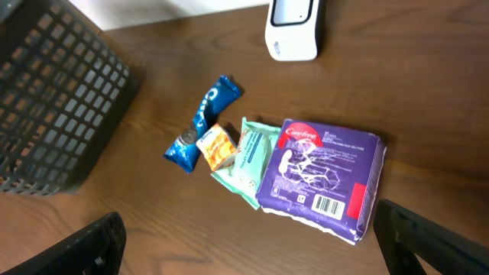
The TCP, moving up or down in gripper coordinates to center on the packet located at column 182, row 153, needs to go 13.5 cm down.
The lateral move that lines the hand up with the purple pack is 8.3 cm to the right.
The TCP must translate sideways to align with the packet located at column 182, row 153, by 10.7 cm to the left.
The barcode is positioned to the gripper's right.
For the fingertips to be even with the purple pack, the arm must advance 15.6 cm.
